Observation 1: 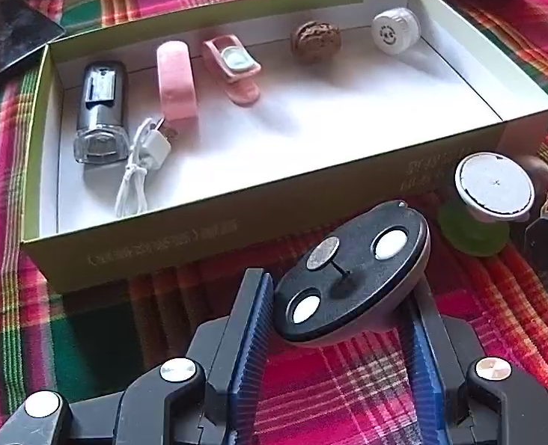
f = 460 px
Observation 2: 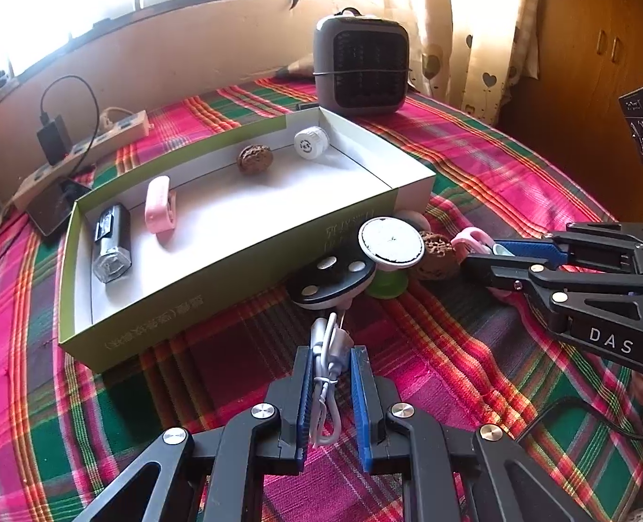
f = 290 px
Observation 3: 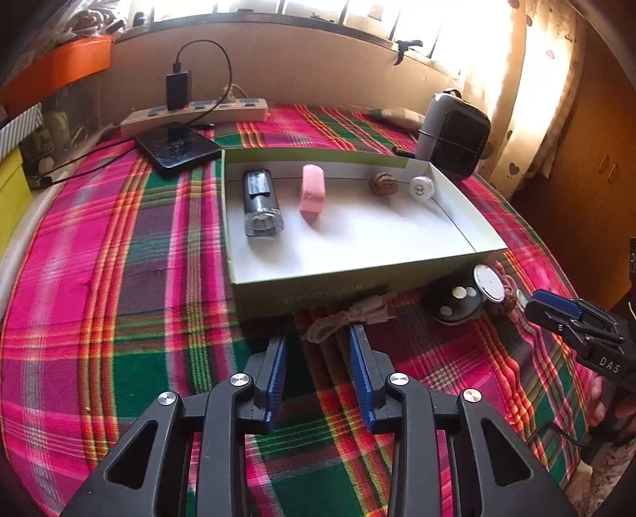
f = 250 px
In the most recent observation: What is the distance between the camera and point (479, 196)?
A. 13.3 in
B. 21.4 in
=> A. 13.3 in
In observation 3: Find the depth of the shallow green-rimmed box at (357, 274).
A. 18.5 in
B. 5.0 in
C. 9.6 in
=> B. 5.0 in
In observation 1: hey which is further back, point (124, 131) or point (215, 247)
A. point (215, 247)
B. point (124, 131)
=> B. point (124, 131)
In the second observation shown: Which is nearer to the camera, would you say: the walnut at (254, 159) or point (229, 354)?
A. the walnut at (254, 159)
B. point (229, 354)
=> B. point (229, 354)
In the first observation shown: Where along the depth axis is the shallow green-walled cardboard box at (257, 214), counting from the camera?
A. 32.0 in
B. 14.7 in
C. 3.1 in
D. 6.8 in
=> D. 6.8 in
